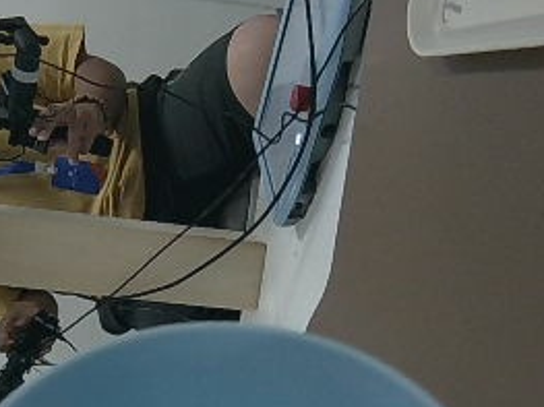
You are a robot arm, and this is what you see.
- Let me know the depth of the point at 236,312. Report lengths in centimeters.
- It's 137.4 centimeters away.
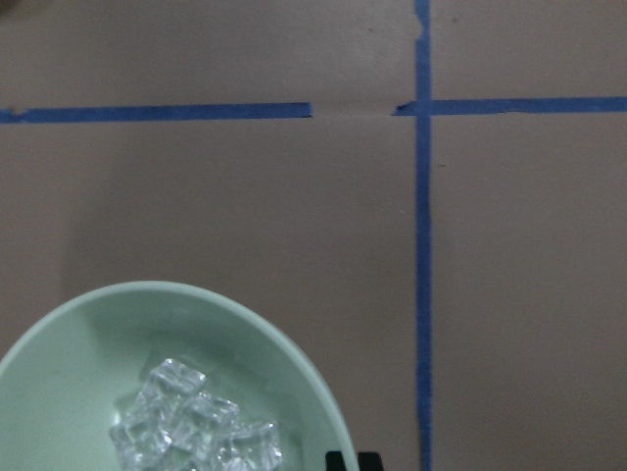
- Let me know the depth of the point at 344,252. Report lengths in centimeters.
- It's 28.9 centimeters away.
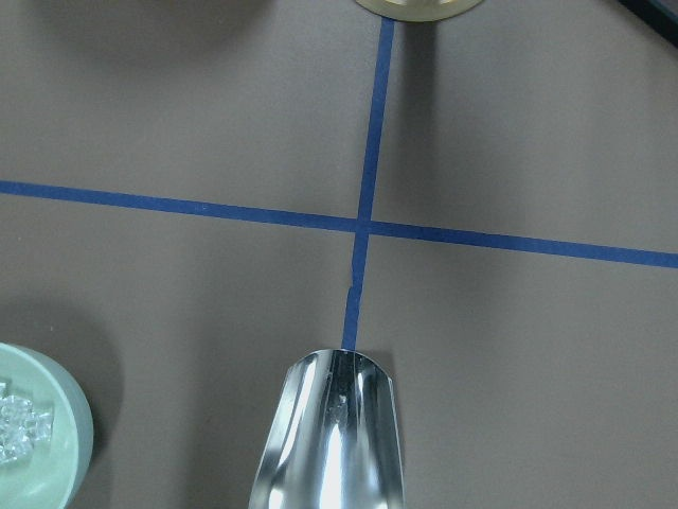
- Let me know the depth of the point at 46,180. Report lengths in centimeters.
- It's 37.4 centimeters away.
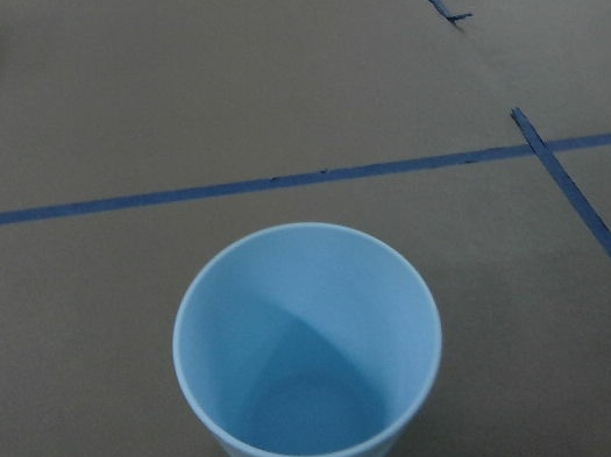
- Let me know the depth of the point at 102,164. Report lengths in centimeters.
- It's 33.1 centimeters away.
